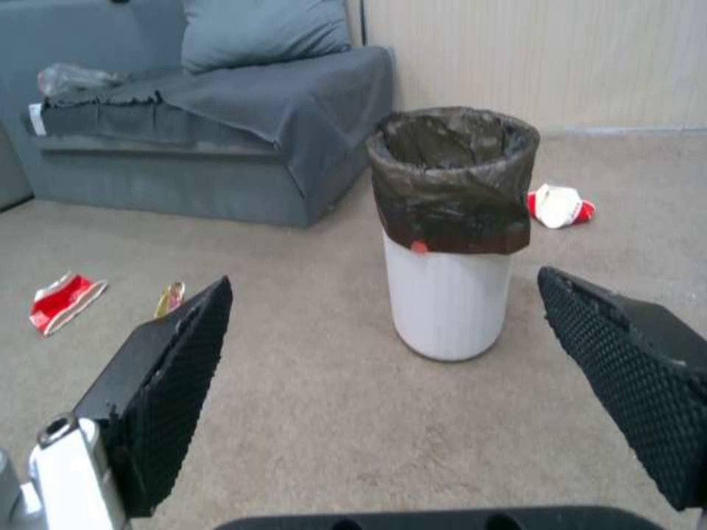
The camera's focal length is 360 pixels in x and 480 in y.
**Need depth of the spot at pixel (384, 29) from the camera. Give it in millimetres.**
About 1523 millimetres from the camera.

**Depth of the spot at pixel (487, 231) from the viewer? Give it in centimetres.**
The spot at pixel (487, 231) sits about 48.8 centimetres away.

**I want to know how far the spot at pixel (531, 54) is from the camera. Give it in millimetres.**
Approximately 1358 millimetres.

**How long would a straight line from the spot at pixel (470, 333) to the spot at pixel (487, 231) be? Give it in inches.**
Around 6.0 inches.

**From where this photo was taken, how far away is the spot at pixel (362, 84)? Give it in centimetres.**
That's 118.2 centimetres.

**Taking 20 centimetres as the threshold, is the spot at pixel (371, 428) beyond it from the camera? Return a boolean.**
True

